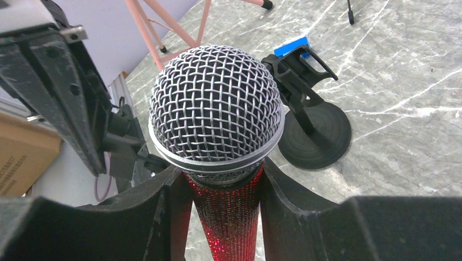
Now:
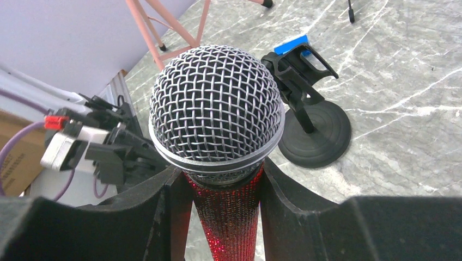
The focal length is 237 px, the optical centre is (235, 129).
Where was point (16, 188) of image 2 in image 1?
[17, 189]
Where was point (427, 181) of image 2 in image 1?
[428, 182]
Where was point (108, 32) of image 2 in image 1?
[109, 35]
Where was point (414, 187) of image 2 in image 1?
[414, 188]
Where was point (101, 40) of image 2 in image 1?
[101, 42]
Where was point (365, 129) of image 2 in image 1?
[365, 130]
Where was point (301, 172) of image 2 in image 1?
[301, 173]
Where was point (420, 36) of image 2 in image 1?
[419, 37]
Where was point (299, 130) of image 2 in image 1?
[300, 132]
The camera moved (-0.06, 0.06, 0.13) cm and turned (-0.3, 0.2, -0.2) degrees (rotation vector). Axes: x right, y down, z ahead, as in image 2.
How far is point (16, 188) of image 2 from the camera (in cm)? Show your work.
Match in image 1: (17, 189)
Lens distortion: small
With the camera's turn undone = (17, 189) rotated by (0.3, -0.2, 0.2) degrees = (16, 187)
Disparity in y = 187 − 188 = -1 px, too small to triangulate
Estimated depth ≈ 85.6 cm
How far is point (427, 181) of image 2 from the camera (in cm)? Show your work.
Match in image 1: (428, 182)
Lens distortion: small
With the camera's turn undone = (428, 182) rotated by (0.3, -0.2, 0.2) degrees = (426, 181)
Disparity in x = 426 − 427 = -1 px, too small to triangulate
Estimated depth ≈ 28.1 cm
